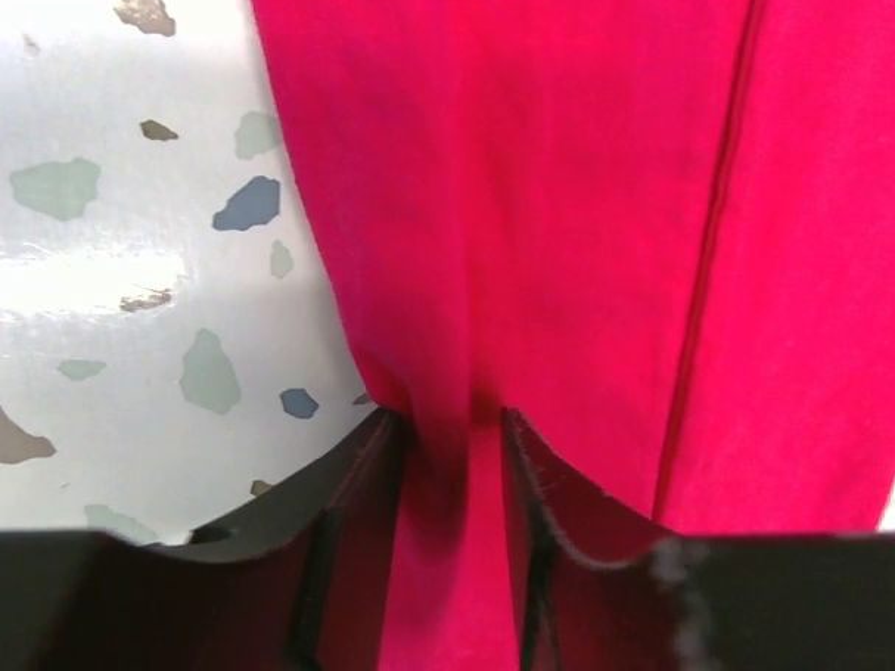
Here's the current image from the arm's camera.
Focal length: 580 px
how far is the red cloth at (624, 202) away from the gripper tips
Options: 120 mm | 70 mm
70 mm
